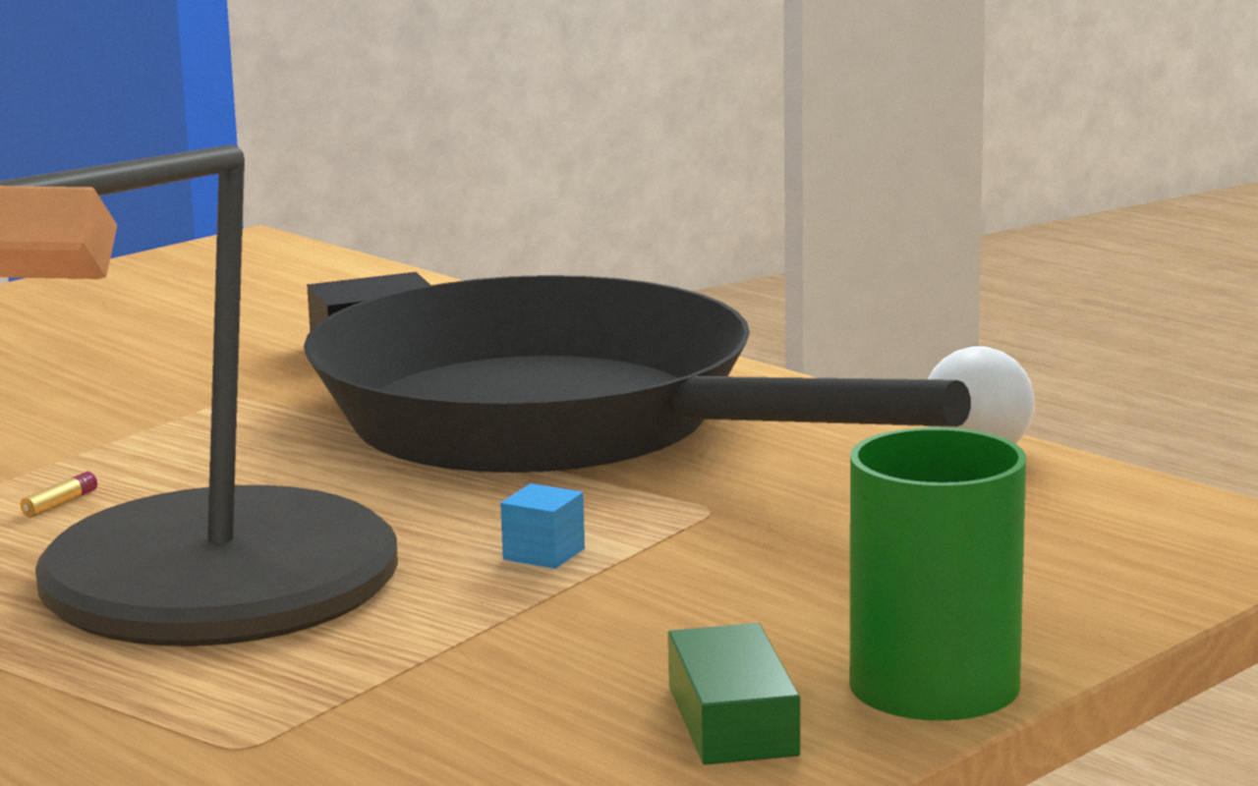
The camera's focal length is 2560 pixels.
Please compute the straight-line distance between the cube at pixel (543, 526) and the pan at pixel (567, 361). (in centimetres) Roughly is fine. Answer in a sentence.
A straight line from the cube at pixel (543, 526) to the pan at pixel (567, 361) would be 31 centimeters long.
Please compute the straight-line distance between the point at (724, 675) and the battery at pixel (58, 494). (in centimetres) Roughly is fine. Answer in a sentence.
A straight line from the point at (724, 675) to the battery at pixel (58, 494) would be 42 centimeters long.
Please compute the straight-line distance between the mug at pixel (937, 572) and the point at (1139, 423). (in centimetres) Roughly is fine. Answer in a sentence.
A straight line from the mug at pixel (937, 572) to the point at (1139, 423) would be 303 centimeters long.
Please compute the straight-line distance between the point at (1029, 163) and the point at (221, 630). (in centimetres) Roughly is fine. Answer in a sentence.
A straight line from the point at (1029, 163) to the point at (221, 630) would be 415 centimeters long.
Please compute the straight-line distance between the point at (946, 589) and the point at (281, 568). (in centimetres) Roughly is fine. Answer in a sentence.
A straight line from the point at (946, 589) to the point at (281, 568) would be 31 centimeters long.
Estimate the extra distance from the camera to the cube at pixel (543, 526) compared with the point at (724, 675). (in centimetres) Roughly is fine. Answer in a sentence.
The front-to-back separation from the point at (724, 675) back to the cube at pixel (543, 526) is 17 centimeters.
